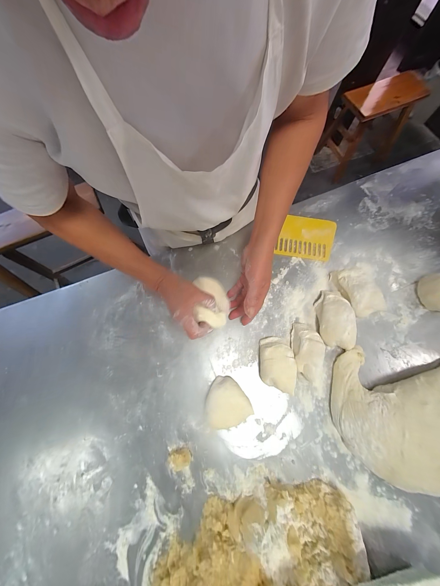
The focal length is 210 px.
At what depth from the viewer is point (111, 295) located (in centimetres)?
48.4

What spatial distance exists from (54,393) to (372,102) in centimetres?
226.4

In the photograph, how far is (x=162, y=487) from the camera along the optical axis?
0.369 metres

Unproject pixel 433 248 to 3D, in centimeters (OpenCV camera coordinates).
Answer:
(51.0, -10.7, 49.0)

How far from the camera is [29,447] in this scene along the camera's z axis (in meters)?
0.390

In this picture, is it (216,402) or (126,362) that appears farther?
(126,362)

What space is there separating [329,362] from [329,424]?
4.49 inches

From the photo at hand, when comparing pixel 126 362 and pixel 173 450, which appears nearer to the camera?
pixel 173 450

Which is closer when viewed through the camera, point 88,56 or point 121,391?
point 88,56

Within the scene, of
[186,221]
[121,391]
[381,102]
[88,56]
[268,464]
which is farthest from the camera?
[381,102]

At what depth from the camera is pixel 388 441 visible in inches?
13.25

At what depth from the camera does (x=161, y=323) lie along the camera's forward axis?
0.462m

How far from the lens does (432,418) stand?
33.7 centimetres

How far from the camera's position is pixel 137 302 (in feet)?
1.570

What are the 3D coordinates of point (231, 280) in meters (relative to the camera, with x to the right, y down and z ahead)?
(0.028, -0.030, 0.497)

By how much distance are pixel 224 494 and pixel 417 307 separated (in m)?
0.550

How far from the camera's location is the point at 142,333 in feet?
1.500

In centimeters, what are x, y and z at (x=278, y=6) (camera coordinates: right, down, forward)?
(4.3, -21.0, 15.0)

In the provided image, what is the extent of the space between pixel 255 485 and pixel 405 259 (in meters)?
0.593

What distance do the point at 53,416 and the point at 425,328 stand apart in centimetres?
80.8

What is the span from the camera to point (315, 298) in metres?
0.473

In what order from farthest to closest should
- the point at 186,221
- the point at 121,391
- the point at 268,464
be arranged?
the point at 121,391
the point at 268,464
the point at 186,221

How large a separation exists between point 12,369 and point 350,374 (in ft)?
2.288
